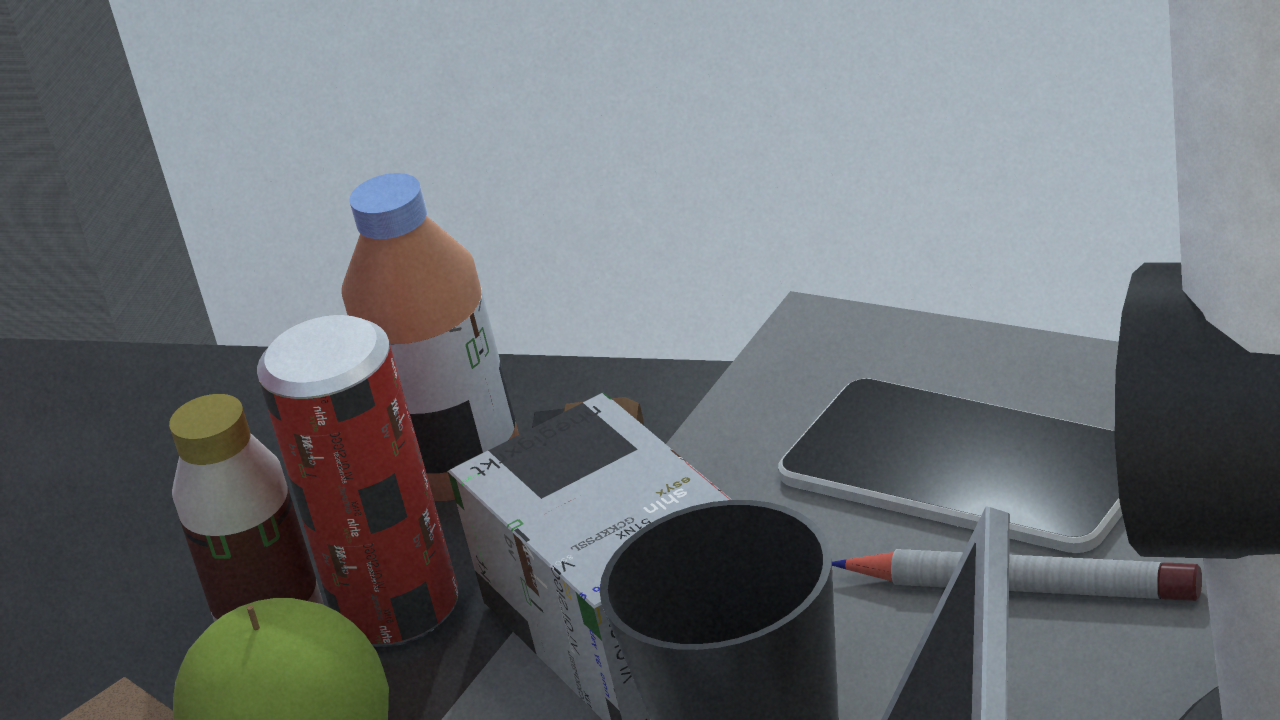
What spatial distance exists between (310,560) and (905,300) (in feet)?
5.602

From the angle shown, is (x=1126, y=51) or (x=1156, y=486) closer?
(x=1156, y=486)

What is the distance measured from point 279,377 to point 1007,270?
1.818 meters

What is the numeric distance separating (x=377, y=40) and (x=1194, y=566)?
96.06 inches

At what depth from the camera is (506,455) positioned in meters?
1.352

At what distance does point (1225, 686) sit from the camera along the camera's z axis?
1.141m

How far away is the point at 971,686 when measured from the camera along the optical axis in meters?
0.998

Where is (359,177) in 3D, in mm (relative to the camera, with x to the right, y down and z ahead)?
(-283, -184, 3423)

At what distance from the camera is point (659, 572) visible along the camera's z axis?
124.6 cm

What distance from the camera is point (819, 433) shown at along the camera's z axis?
4.691 feet

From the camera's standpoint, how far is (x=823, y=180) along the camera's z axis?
10.668ft

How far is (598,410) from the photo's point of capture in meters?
1.366

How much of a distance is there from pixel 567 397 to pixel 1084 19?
1.995 meters

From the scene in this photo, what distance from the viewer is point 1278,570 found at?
1.082 metres

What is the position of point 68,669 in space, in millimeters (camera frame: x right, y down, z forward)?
(-238, 129, 1410)

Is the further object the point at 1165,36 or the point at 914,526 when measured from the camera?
the point at 1165,36

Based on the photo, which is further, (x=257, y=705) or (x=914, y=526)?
(x=914, y=526)
